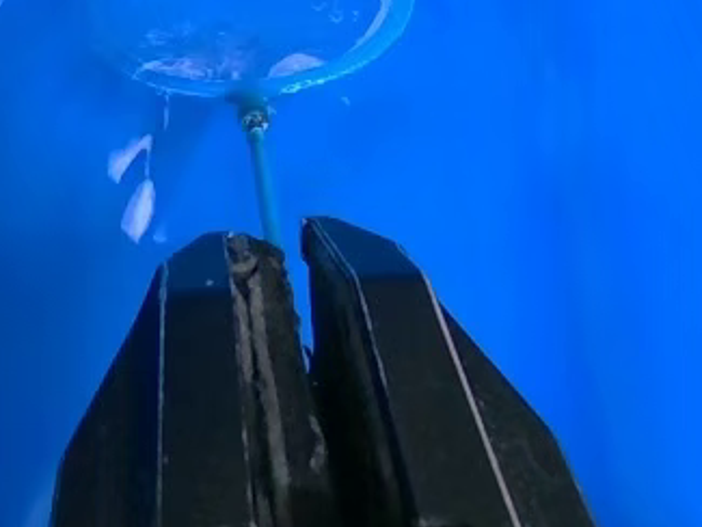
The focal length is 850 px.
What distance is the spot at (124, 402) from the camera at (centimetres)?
Approx. 6.5 centimetres.
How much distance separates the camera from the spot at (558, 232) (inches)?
Approx. 7.1 inches.
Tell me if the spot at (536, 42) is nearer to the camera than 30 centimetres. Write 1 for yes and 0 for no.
1
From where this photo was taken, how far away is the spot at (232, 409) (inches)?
Approx. 2.5 inches.
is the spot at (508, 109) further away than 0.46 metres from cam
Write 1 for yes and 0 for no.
0
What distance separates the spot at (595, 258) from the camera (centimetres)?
Approx. 18.0 centimetres.
